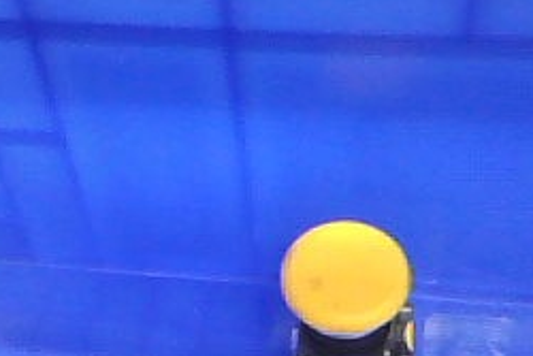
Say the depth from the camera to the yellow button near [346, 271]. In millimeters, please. 304
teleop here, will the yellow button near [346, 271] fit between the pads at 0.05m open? yes
